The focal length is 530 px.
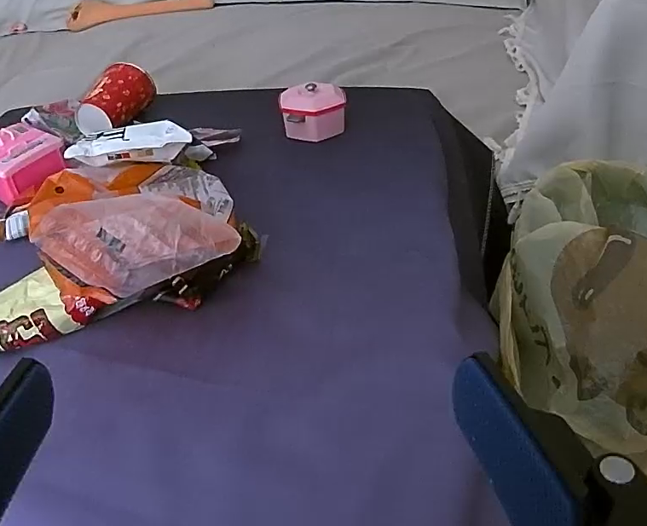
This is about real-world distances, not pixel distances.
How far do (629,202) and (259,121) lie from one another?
0.378 meters

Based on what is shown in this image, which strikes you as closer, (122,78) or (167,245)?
(167,245)

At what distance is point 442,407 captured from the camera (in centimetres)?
26.4

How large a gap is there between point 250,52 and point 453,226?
1.787ft

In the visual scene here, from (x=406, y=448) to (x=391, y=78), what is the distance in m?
0.548

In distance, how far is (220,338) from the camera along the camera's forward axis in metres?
0.307

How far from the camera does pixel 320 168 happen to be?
0.453 metres

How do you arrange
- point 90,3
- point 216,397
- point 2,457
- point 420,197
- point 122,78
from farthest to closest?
point 90,3 > point 122,78 > point 420,197 > point 216,397 > point 2,457

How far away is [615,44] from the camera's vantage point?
16.56 inches

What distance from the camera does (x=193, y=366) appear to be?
0.291 meters

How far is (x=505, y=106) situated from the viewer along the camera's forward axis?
615mm

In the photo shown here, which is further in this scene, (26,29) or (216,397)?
(26,29)

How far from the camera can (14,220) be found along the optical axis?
0.383m

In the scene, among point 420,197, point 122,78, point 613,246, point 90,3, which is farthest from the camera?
point 90,3

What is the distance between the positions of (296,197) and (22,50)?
3.486ft

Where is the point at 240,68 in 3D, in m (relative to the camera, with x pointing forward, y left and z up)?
(0.734, 0.119, 0.289)

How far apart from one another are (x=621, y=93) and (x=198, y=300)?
1.456 ft

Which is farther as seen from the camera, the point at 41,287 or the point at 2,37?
the point at 2,37

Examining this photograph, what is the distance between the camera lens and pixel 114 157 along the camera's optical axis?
329 mm

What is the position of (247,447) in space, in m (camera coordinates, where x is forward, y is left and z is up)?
(0.251, 0.036, -0.093)

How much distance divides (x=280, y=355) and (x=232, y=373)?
0.096 ft

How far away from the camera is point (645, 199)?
40.8cm

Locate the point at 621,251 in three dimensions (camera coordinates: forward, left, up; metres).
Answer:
(0.298, -0.192, 0.004)
